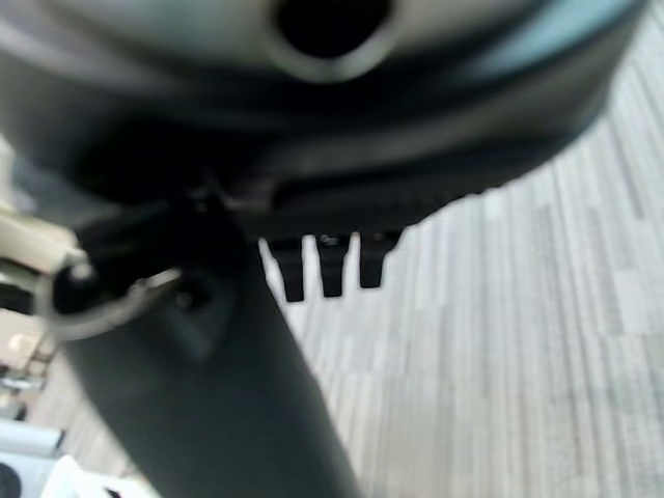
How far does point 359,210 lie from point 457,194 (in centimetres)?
2.1

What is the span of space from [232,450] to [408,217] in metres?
0.07

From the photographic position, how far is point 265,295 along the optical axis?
0.07 meters

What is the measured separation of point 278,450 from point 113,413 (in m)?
0.04

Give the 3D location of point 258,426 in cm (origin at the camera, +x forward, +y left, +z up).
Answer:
(7.2, 1.7, -3.9)

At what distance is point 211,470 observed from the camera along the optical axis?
71mm

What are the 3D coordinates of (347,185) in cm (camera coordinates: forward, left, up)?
(6.1, -0.3, 1.5)

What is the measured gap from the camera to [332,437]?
9.4 cm

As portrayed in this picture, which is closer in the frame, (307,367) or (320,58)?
(320,58)

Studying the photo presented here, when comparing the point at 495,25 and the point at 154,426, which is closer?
the point at 495,25

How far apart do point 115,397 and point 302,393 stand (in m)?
0.04

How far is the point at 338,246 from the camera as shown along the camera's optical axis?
0.16 meters

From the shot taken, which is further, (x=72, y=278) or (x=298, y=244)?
(x=298, y=244)

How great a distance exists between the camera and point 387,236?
0.432 ft

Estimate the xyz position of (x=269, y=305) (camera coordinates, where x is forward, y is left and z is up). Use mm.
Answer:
(73, 14, -11)

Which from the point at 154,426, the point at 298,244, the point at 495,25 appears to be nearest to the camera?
the point at 495,25

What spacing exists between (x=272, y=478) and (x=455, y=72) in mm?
94

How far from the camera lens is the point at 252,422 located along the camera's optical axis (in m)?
0.07

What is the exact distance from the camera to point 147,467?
0.223 feet

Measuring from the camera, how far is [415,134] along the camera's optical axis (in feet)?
0.17

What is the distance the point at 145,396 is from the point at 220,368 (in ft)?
0.05

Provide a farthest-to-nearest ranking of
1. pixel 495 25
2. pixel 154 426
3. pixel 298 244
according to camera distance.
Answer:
pixel 298 244 → pixel 154 426 → pixel 495 25

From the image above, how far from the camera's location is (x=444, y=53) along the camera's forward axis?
0.05m
